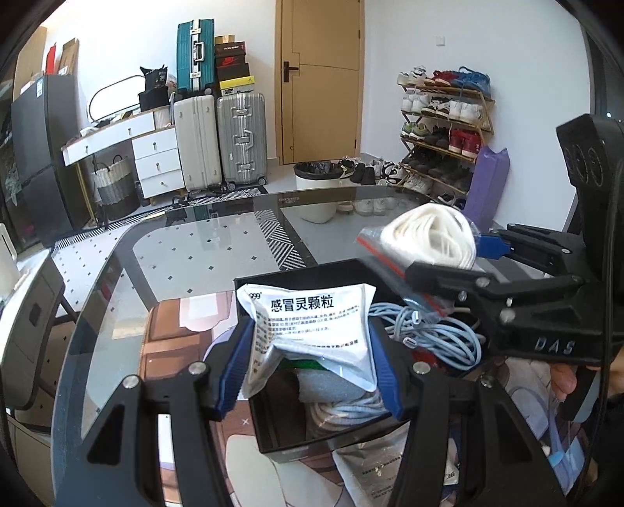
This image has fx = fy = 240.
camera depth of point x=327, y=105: 203.6 cm
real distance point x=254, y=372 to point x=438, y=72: 182.8 cm
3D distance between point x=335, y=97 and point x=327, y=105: 13.1 cm
